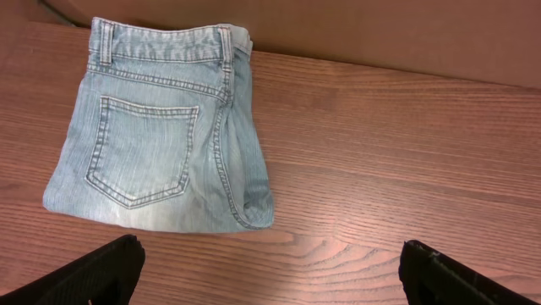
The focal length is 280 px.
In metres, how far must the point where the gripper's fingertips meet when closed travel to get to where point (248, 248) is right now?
0.253

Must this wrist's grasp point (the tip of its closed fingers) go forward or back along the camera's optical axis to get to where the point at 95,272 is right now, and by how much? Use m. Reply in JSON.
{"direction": "back", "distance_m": 0.024}

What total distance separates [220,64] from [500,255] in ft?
1.339

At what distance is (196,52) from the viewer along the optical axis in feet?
1.100

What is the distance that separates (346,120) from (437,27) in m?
0.148

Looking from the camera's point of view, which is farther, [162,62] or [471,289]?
[162,62]

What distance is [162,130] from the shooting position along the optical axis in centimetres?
34.0

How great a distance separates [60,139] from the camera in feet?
1.247

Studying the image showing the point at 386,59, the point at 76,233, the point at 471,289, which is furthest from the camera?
the point at 386,59

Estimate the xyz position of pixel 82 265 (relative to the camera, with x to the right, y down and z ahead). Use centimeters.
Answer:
(-4.8, 2.8, 6.9)

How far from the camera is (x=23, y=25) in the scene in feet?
1.432

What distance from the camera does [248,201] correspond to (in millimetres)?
312

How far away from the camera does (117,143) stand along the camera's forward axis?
0.344 meters

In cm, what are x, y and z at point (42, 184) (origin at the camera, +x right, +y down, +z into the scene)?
(-30.4, 4.1, 36.1)

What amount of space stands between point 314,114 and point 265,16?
0.143 metres

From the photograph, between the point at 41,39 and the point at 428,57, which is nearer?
the point at 428,57

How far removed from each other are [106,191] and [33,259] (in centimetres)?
12.8

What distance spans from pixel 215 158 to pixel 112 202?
133 mm

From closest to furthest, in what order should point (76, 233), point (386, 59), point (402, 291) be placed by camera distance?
point (402, 291) < point (76, 233) < point (386, 59)

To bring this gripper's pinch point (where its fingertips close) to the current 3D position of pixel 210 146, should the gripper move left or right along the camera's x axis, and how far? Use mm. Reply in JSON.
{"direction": "left", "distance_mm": 71}

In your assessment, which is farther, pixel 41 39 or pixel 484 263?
pixel 41 39

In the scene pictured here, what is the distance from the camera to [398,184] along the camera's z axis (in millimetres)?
354

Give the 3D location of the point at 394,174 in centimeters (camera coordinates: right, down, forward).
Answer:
(16.1, 2.8, 35.8)

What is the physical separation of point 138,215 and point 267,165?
0.168 metres

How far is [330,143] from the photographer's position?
373mm

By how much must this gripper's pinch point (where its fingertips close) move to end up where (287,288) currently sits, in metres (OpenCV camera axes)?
(0.020, 0.123, 0.224)

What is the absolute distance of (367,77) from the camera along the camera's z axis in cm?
40.2
